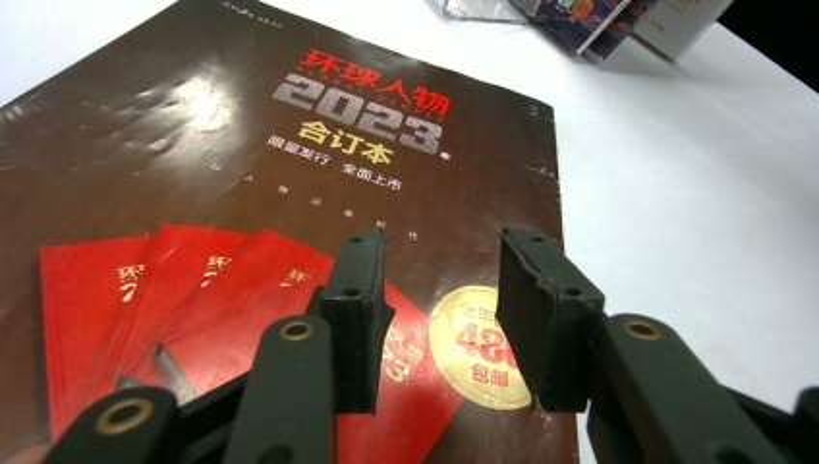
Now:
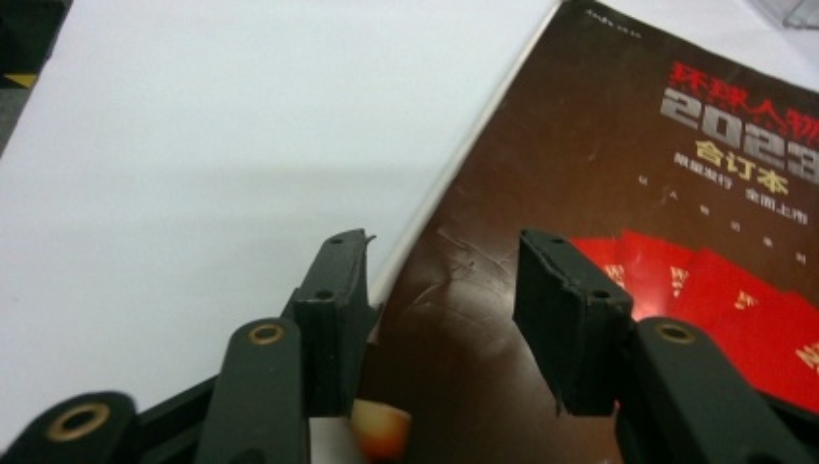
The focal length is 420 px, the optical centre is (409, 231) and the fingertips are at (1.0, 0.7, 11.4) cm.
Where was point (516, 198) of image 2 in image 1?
[13, 202]
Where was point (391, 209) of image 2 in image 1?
out of view
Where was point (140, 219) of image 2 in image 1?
out of view
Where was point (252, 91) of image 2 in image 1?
out of view
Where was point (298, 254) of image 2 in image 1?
out of view
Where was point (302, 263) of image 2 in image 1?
out of view
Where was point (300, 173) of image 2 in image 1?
out of view
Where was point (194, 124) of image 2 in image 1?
out of view
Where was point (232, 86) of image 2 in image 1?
out of view
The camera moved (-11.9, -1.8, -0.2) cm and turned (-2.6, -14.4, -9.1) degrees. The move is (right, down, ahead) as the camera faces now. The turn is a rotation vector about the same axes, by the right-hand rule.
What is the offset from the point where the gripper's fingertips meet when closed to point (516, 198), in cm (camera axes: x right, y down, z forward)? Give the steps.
Same point in image 1: (13, 202)
Lens distortion: small
Without the rotation = (13, 202) rotated by (2.6, 14.4, 9.1) degrees = (184, 144)
Disparity in x = 184 - 516 = -332 px
Pixels from centre = 184 - 409 = -225 px
Depth = (focal length × move right - pixels from centre × move ahead) / disparity = (420 × (-11.9) - (-225) × (-0.2)) / (-332) = (-4998 - 45) / (-332) = -5043 / (-332) = 15.2 cm
Right of the camera = (x - centre x) × depth / focal length = (516 - 409) × 15.2 / 420 = 3.9 cm
Down from the camera = (y - centre y) × depth / focal length = (198 - 231) × 15.2 / 420 = -1.2 cm
From the fingertips = (right, down, depth) - fingertips = (3.9, -1.2, 15.2) - (1.0, 0.7, 11.4) = (2.9, -1.9, 3.8) cm
Between the fingers? no
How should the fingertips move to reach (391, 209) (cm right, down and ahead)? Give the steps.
Same point in image 1: out of view, so can't triangulate
Estimated depth ≈ 14.5 cm
Right of the camera = (x - centre x) × depth / focal length = (391 - 409) × 14.5 / 420 = -0.6 cm
Down from the camera = (y - centre y) × depth / focal length = (209 - 231) × 14.5 / 420 = -0.8 cm
From the fingertips = (right, down, depth) - fingertips = (-0.6, -0.8, 14.5) - (1.0, 0.7, 11.4) = (-1.6, -1.5, 3.1) cm
Between the fingers? no
